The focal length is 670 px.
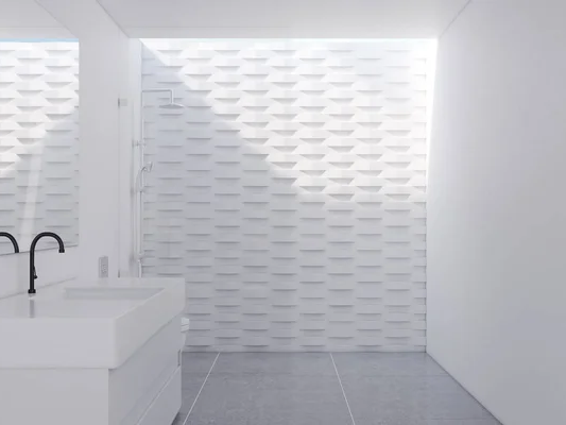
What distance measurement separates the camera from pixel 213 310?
6.23 m

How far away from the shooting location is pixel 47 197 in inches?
150

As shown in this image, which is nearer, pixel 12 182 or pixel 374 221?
pixel 12 182

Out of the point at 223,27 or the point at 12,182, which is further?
the point at 223,27

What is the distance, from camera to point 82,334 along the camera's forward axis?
101 inches

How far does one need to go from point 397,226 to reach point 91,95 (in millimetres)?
3051

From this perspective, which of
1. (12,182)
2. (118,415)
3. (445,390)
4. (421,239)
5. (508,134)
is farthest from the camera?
(421,239)

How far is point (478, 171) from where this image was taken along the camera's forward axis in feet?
15.1

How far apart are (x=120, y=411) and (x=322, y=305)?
11.7 feet

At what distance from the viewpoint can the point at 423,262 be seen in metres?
6.22

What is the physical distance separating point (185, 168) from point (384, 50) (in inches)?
86.0

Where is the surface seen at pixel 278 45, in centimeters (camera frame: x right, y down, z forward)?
(-4, -157, 627)

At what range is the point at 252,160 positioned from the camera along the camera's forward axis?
6236mm

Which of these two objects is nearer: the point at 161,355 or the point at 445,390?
the point at 161,355

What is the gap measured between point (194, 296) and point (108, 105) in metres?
2.03

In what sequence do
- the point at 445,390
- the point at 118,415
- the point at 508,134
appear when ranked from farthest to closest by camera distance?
the point at 445,390, the point at 508,134, the point at 118,415

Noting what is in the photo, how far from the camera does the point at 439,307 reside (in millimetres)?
5762

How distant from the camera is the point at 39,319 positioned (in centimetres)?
255

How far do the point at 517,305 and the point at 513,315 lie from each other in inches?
4.0

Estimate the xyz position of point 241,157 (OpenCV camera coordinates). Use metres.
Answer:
(-0.39, -0.51, 6.23)

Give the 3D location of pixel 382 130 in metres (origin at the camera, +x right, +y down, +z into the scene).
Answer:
(0.94, -0.78, 6.27)

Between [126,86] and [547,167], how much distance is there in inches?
141

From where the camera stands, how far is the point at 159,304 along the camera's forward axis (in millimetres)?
3445
